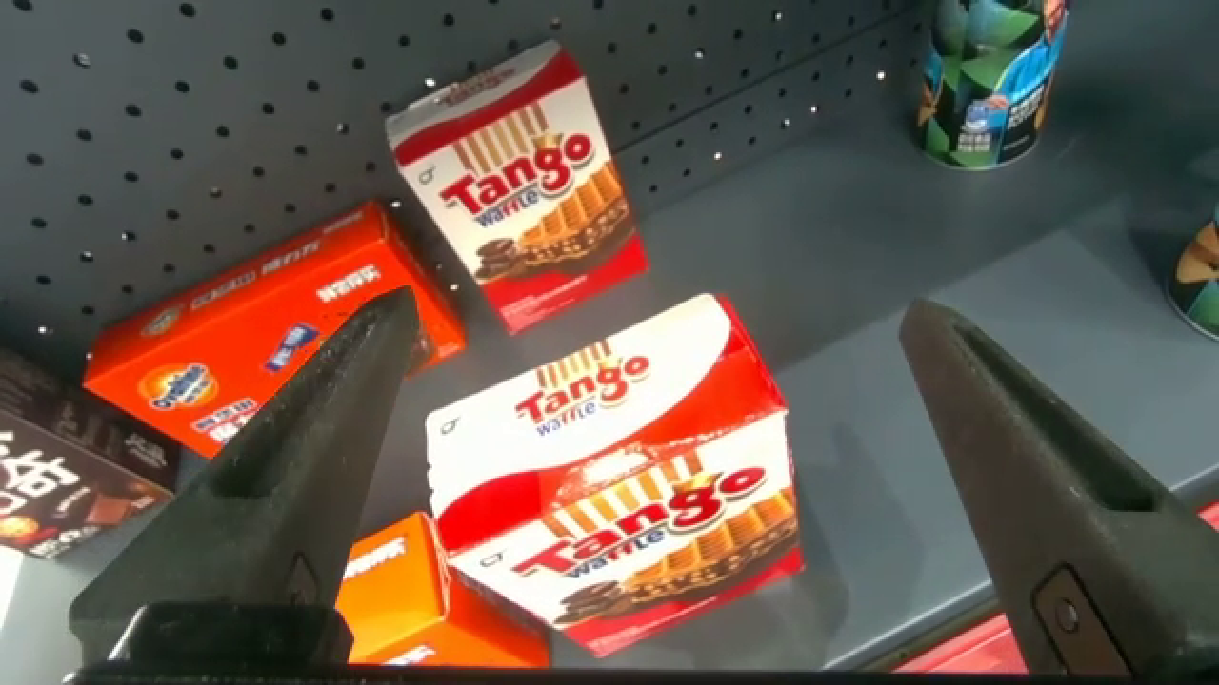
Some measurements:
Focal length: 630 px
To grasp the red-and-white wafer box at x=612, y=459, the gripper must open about 95 mm.
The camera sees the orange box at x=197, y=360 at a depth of 331 mm.
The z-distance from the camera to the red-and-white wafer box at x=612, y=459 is 164 mm.
